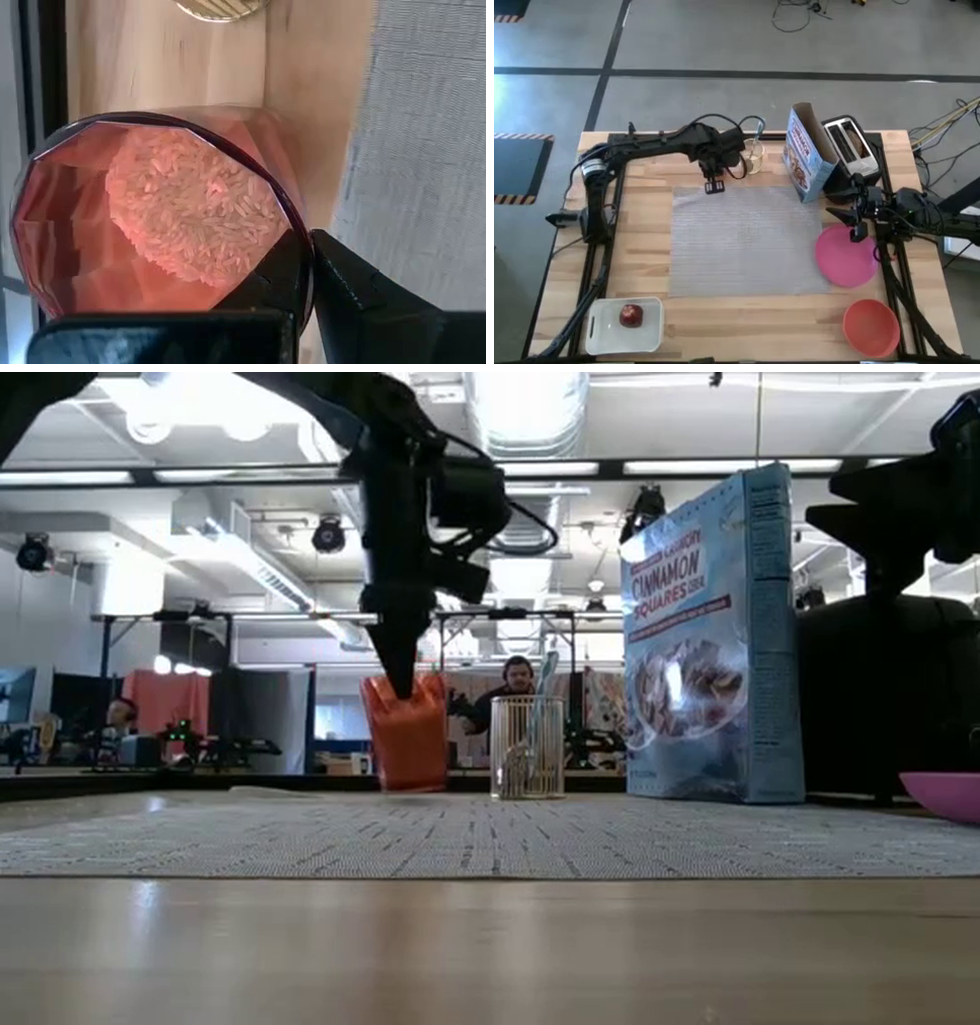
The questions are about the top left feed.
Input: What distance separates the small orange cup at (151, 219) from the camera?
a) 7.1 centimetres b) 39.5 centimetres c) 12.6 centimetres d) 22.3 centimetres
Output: c)
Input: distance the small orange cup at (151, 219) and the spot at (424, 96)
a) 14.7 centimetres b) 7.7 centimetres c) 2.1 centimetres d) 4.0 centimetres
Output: a)
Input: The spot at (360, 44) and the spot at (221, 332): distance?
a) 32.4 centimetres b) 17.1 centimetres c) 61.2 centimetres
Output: b)
